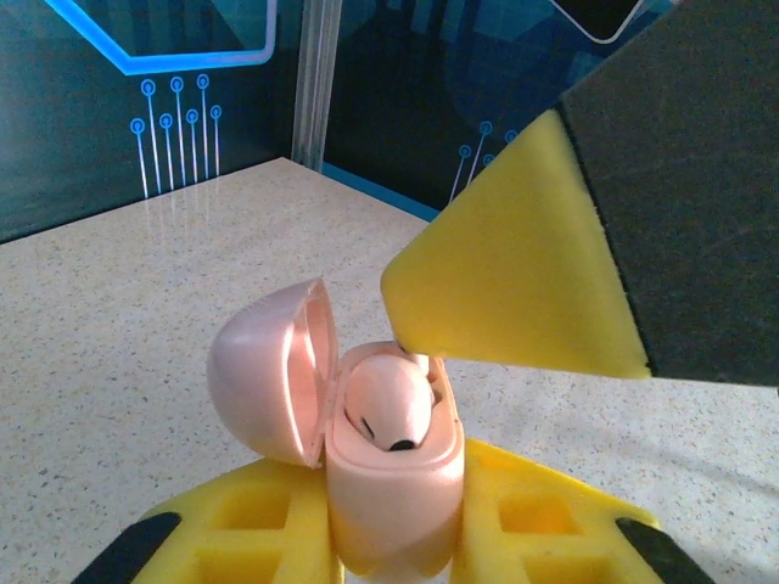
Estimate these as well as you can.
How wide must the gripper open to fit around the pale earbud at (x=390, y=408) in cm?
1.3 centimetres
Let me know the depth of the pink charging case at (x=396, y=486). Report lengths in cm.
6.0 centimetres
